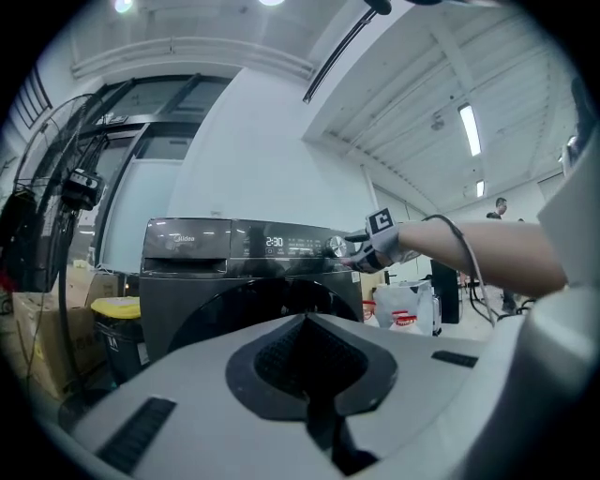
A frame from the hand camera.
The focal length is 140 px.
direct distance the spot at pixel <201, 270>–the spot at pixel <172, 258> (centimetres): 6.2
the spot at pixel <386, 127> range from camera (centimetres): 152.3
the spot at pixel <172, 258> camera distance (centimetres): 21.9
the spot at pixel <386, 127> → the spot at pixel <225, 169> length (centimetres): 218.3
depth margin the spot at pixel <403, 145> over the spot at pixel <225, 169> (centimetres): 74.2
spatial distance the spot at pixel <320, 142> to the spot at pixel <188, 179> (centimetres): 160.8
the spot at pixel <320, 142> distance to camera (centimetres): 166.1
